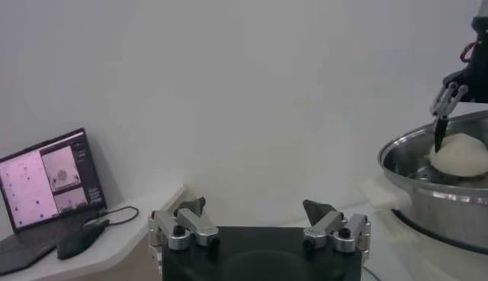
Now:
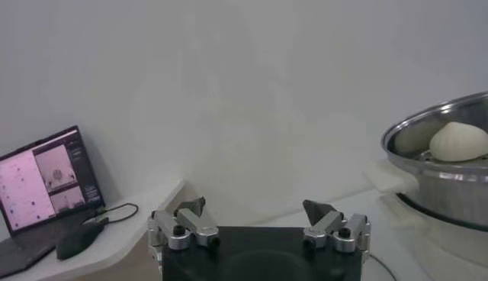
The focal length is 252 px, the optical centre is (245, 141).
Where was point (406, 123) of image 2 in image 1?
[404, 139]
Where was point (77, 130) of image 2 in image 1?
[83, 132]
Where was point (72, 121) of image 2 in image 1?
[76, 123]
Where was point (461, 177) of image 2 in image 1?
[455, 197]
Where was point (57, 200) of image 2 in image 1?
[61, 200]
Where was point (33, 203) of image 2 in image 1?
[37, 202]
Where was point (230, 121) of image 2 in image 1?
[233, 128]
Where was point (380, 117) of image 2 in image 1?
[380, 131]
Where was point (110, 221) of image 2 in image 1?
[110, 223]
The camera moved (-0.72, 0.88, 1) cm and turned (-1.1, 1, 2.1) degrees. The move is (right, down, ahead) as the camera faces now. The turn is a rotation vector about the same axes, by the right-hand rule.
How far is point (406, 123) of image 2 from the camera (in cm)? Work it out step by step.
Match in image 1: (404, 139)
Lens distortion: small
With the camera's turn undone = (404, 139) rotated by (1.1, -1, -2.1) degrees = (398, 129)
Shift in x = 398 - 406 = -8 px, too small to triangulate
Depth ~ 44.8 cm
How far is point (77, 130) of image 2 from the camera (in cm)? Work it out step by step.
Match in image 1: (83, 132)
Lens distortion: small
With the camera's turn undone = (83, 132) rotated by (1.1, -1, -2.1) degrees = (76, 133)
Shift in y = 133 - 130 = 3 px, too small to triangulate
Depth ~ 72.8 cm
